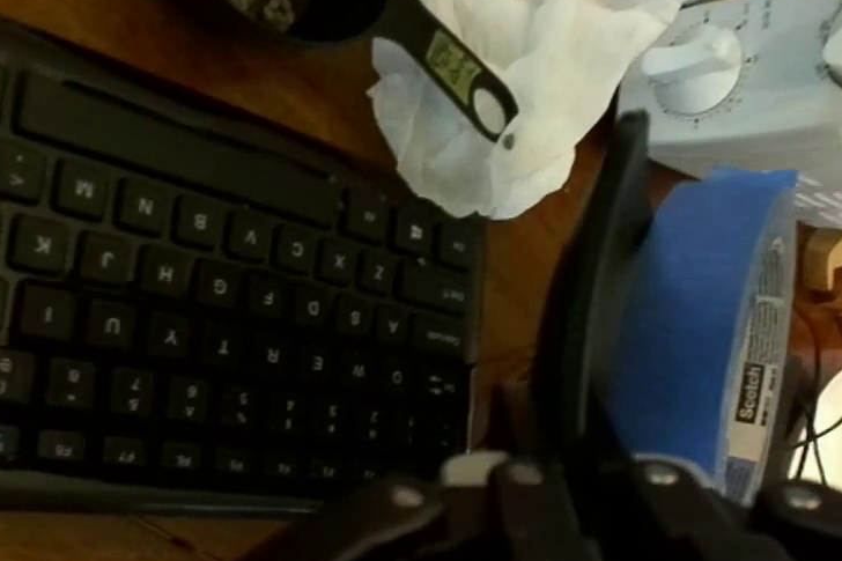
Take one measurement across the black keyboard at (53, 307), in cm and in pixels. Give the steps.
True size ≈ 13.6 cm
Endpoints: (47, 509), (62, 41)
Size in pixels = sqrt((62 - 47)^2 + (509 - 41)^2) = 468 px
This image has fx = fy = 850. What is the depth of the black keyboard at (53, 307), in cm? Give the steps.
Depth = focal length * true size / size in pixels = 850 * 13.6 / 468 = 24.7 cm
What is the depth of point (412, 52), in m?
0.30
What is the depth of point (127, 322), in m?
0.25
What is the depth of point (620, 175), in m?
0.16
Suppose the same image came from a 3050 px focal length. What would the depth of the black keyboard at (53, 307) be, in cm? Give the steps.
Depth = focal length * true size / size in pixels = 3050 * 13.6 / 468 = 88.6 cm
